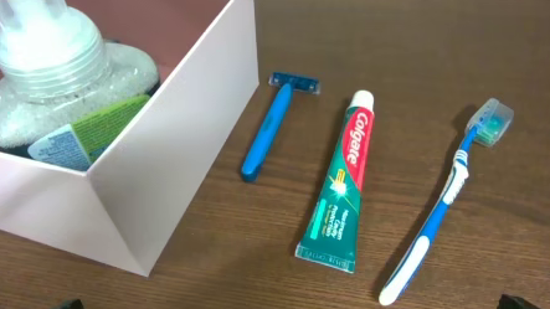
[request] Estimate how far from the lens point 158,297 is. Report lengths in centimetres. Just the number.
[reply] 22.2
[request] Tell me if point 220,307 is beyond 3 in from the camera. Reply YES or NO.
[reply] YES
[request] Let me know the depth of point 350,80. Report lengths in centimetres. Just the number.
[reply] 35.2
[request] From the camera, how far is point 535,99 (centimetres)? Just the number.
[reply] 32.9
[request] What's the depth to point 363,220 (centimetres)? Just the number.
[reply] 25.3
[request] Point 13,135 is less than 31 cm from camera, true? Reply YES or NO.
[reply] YES
